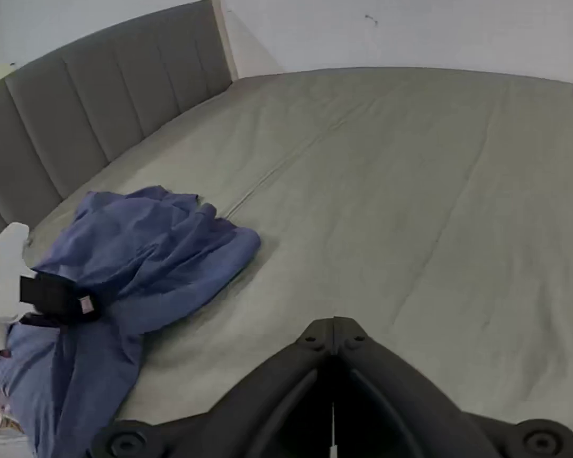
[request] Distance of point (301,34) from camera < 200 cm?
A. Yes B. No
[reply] A
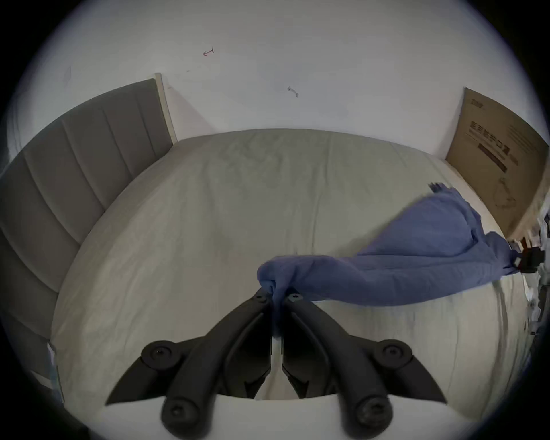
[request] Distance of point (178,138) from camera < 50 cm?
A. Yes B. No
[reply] B
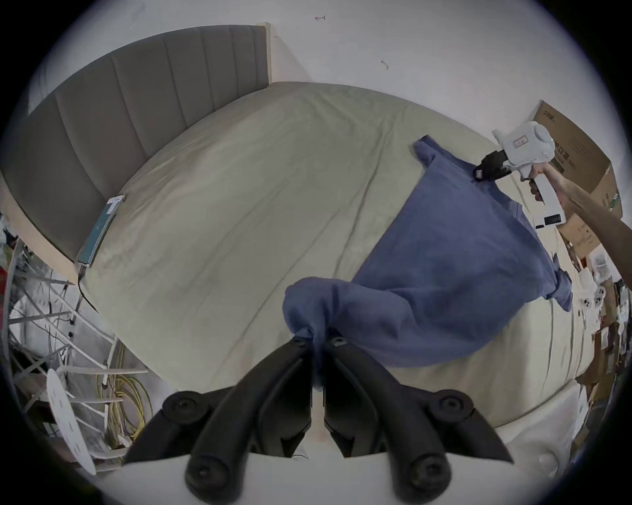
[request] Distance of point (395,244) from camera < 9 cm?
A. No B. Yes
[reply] A
